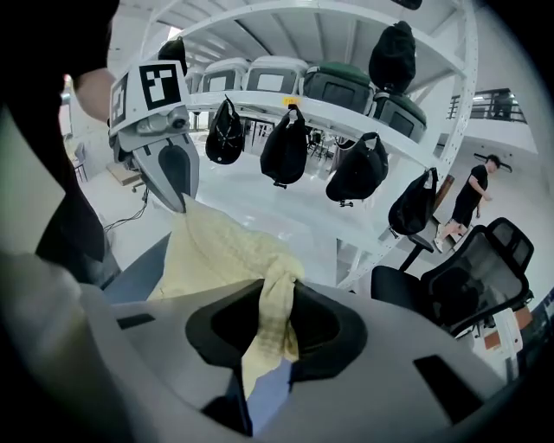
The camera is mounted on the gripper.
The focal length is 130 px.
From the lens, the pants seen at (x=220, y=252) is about 5.1 inches away.
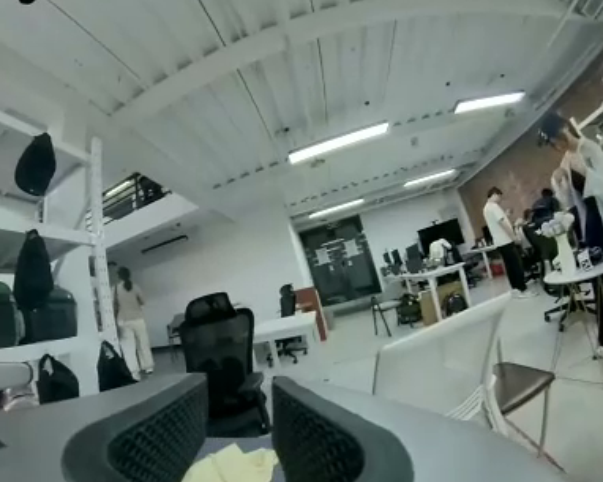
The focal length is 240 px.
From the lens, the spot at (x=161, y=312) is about 148.6 inches away.
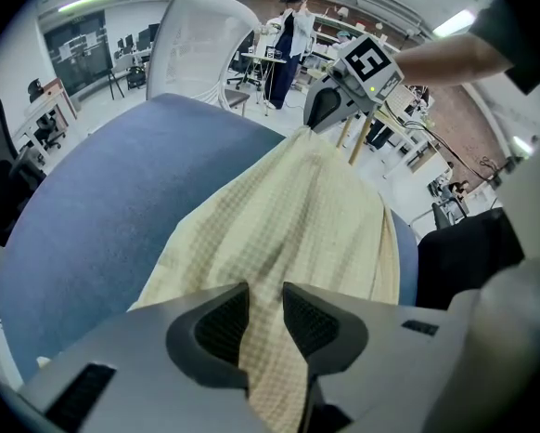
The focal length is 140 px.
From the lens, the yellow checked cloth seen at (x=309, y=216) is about 5.6 inches away.
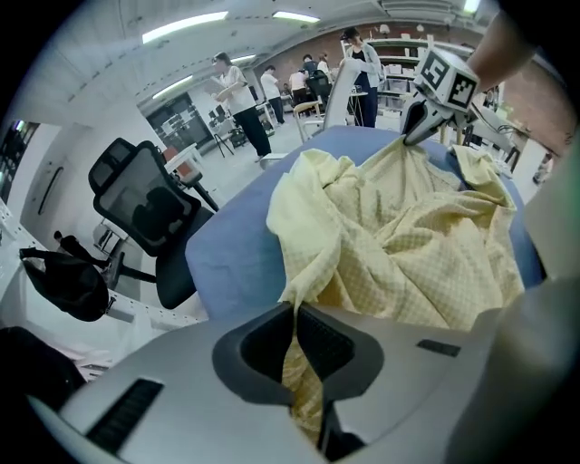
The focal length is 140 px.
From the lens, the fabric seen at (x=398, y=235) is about 5.4 inches away.
